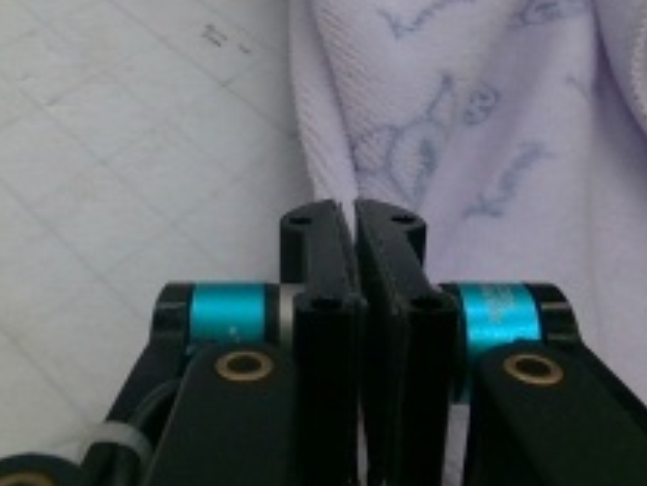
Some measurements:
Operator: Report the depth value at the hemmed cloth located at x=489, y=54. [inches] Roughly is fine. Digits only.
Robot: 8
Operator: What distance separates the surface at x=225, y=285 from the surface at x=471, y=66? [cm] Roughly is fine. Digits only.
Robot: 12
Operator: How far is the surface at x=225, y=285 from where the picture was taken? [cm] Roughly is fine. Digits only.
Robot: 9
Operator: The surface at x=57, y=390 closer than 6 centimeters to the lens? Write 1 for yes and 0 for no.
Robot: 0
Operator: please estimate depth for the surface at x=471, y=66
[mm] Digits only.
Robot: 189
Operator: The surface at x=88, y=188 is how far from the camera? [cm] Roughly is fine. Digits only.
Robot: 15
